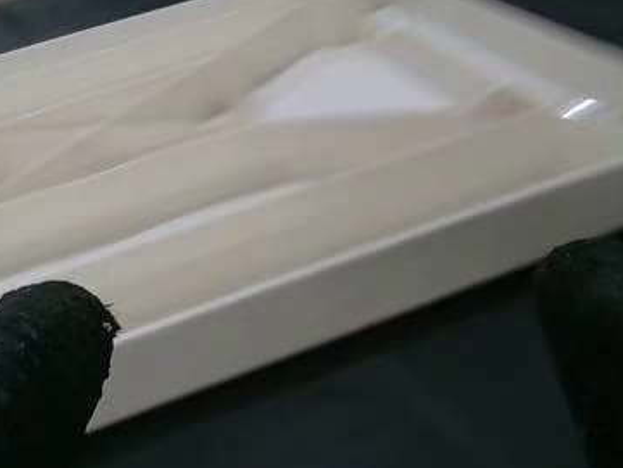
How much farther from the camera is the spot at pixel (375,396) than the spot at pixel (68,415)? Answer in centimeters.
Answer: 14.8
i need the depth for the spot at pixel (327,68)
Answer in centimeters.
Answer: 41.0
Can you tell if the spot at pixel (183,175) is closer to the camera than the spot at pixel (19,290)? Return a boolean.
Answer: false
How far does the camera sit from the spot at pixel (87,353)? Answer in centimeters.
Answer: 9.1
